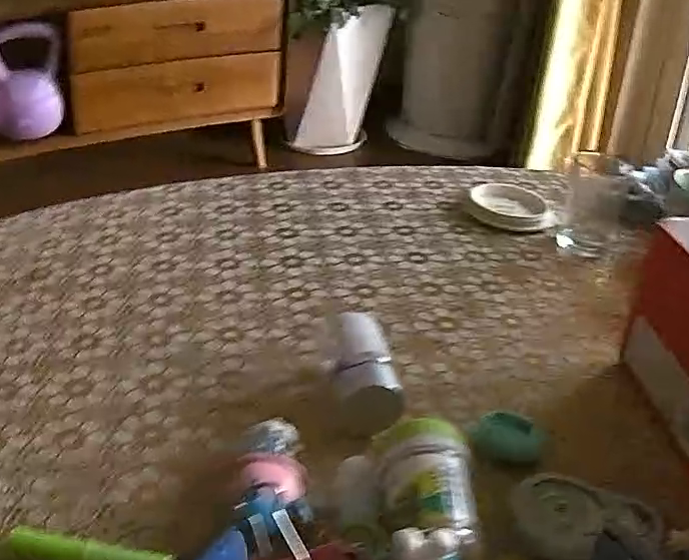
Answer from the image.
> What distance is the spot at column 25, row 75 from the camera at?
1.536m
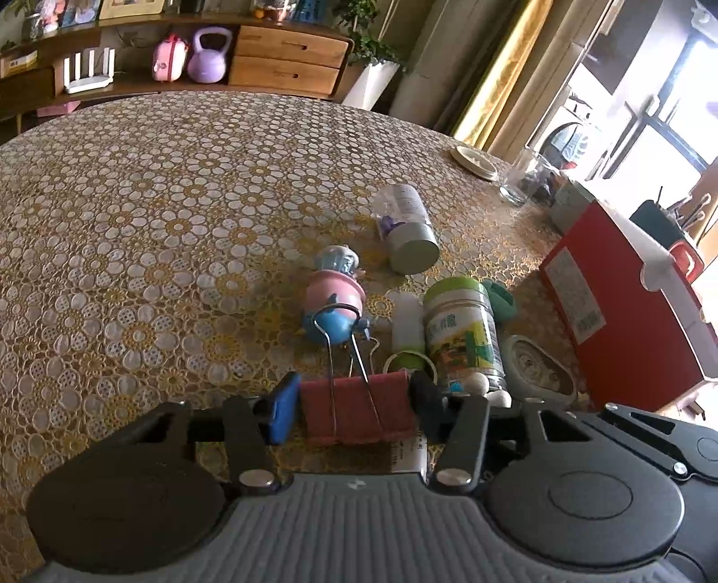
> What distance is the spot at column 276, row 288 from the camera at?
0.209m
